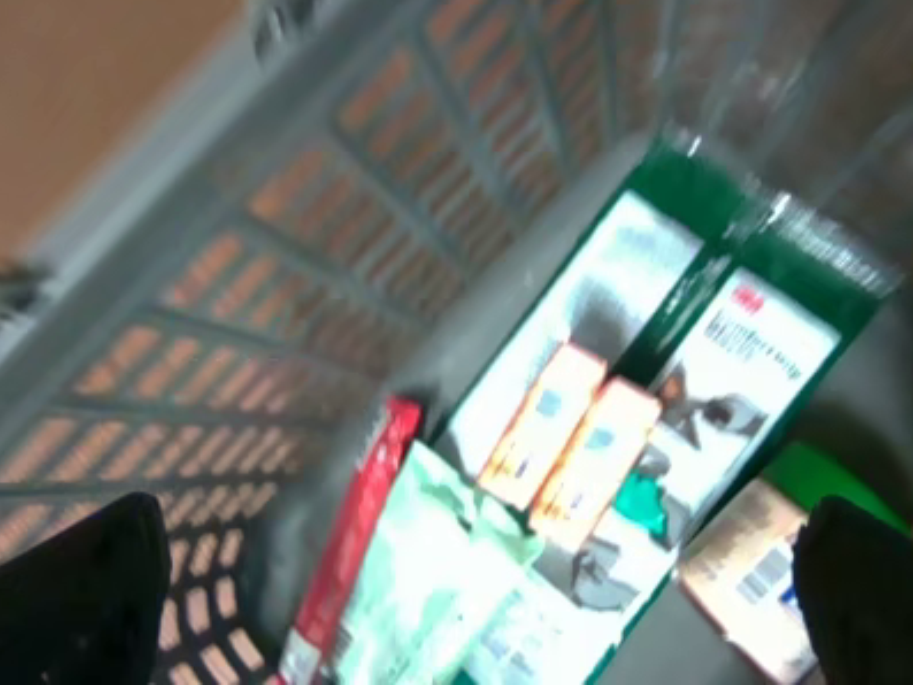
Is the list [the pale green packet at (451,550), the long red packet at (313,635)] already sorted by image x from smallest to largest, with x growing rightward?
no
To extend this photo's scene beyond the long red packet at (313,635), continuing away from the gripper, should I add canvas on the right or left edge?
left
